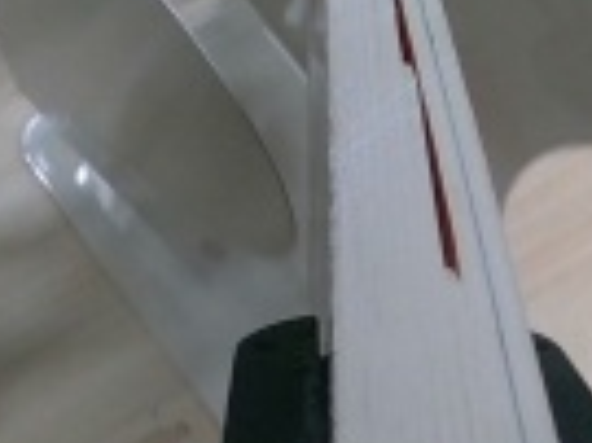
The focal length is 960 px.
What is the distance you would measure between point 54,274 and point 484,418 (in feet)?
0.71

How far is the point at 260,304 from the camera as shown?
27.3cm

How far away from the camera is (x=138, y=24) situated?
0.499 feet

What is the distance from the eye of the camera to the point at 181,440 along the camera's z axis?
0.26m

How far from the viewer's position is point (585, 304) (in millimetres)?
281

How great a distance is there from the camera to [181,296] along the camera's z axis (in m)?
0.27

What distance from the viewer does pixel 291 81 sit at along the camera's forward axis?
29.8cm

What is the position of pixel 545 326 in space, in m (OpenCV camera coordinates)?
(0.074, 0.031, 0.278)

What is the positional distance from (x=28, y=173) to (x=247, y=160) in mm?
143

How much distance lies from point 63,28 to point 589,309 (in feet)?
0.56

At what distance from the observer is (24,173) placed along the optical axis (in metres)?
0.28

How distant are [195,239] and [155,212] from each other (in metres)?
0.01

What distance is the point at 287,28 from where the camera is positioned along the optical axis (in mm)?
295

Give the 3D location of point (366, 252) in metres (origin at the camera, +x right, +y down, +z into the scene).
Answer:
(0.007, 0.003, 0.088)
